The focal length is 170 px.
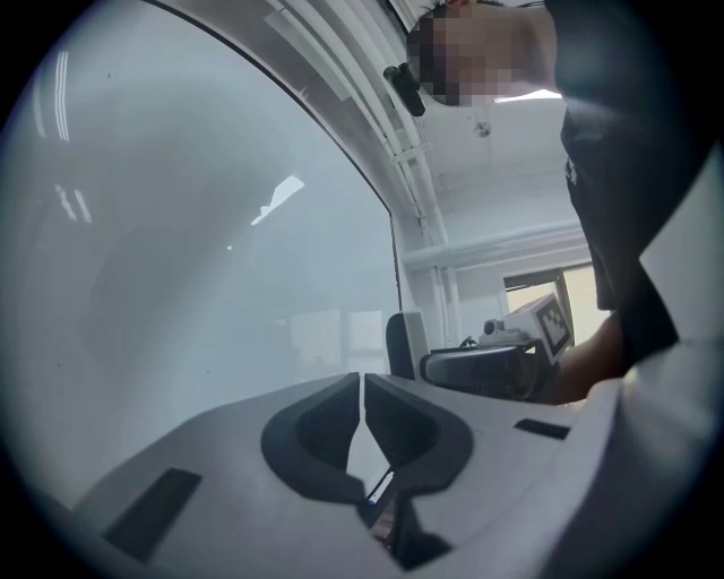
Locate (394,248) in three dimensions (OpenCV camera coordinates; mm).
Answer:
(123, -165, 659)

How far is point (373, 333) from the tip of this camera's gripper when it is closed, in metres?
0.292

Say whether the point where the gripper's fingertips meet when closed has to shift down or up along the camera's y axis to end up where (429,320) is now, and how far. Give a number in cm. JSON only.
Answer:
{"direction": "down", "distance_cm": 35.2}

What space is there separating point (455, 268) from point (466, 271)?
0.505ft

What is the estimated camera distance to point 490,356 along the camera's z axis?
12.7cm

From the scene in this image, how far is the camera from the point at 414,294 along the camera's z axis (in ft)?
7.443

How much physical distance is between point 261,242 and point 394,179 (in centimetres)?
244.7

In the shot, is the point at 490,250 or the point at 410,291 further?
the point at 410,291

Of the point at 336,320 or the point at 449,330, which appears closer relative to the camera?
the point at 336,320

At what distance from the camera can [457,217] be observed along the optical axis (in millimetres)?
2004

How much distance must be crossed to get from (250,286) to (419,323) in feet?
0.591

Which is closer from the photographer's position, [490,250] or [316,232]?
[316,232]

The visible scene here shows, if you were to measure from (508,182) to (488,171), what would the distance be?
1.106 feet

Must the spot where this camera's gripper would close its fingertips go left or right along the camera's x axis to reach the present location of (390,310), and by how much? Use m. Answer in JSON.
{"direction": "right", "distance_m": 0.076}

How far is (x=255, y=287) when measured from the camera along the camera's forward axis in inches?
6.73

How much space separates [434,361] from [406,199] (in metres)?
2.686

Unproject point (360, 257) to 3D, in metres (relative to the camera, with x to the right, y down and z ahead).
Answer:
(-0.007, -0.077, 0.396)

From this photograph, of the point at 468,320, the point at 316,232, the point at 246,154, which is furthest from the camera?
the point at 468,320

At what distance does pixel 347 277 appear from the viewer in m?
0.335

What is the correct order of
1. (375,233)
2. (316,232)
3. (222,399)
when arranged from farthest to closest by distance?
(375,233), (316,232), (222,399)

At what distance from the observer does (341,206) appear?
35.4 centimetres

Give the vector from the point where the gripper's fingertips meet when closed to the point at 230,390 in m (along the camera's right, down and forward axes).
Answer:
(-0.136, 0.044, 0.015)

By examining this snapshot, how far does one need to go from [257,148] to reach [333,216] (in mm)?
179

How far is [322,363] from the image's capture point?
0.795ft

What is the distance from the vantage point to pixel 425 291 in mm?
2203

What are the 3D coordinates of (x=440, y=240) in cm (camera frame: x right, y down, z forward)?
(88.4, -56.5, 180.7)

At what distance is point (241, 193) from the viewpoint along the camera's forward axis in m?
0.162
